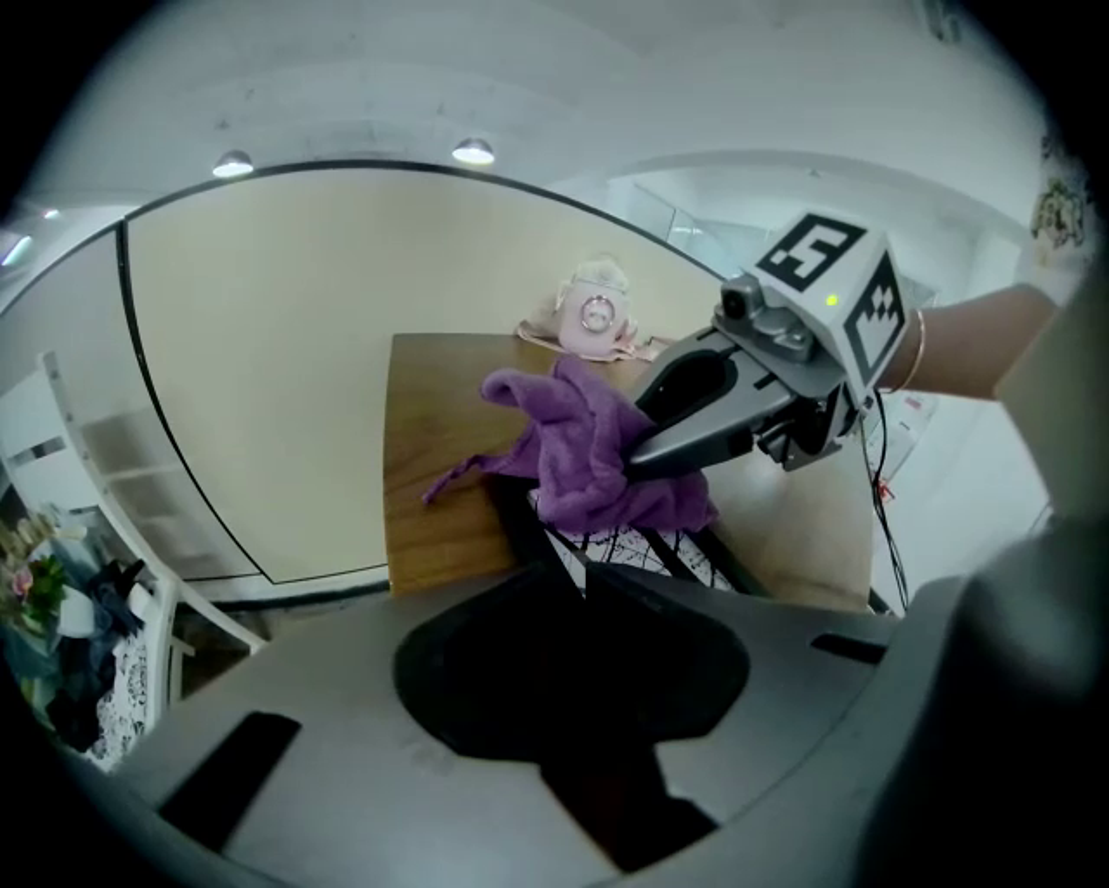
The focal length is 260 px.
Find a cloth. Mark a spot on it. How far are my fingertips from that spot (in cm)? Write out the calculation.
Where the fingertips would meet: pixel (576, 559), depth ≈ 11.0 cm
Cloth: pixel (579, 432), depth ≈ 14.1 cm
Forward = object depth - fingertip depth = 14.1 - 11.0 = 3.1 cm
Right of the fingertips ≈ 0.3 cm
Down from the fingertips ≈ -5.7 cm
Distance = √(forward² + right² + down²) = √(3.1² + 0.3² + (-5.7)²) = 6.5 cm
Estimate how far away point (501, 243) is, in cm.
37.0
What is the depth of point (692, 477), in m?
0.154
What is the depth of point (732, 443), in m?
0.126
